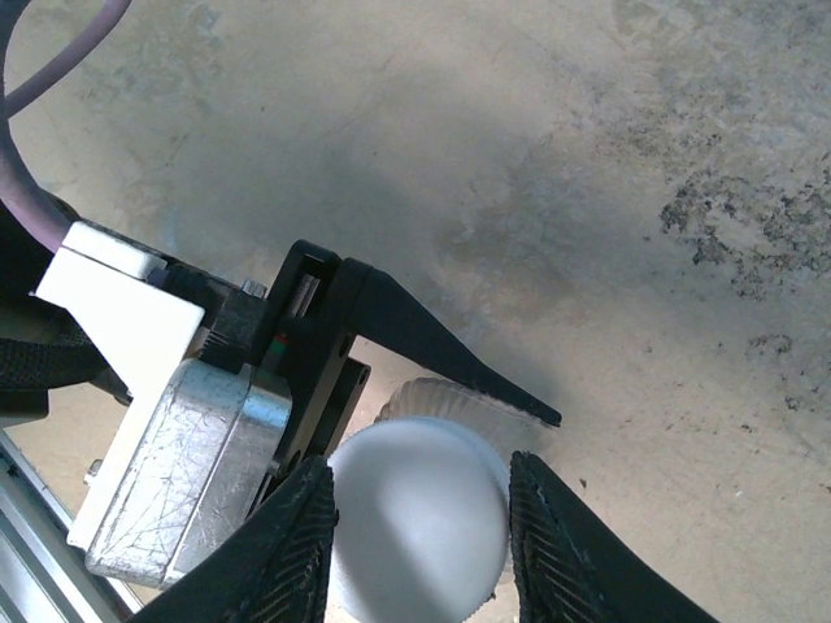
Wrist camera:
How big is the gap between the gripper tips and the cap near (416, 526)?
The gap is 1.2 centimeters.

